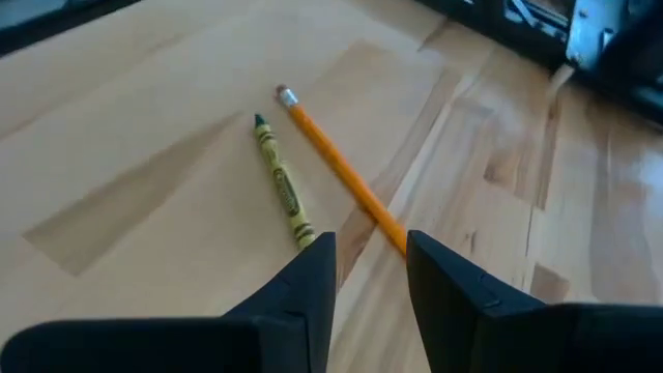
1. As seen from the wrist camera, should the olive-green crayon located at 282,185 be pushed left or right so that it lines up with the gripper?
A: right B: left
A: right
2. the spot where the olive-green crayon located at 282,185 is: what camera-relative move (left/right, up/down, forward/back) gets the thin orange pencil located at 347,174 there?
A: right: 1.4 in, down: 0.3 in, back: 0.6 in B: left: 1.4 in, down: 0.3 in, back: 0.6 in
B: left: 1.4 in, down: 0.3 in, back: 0.6 in
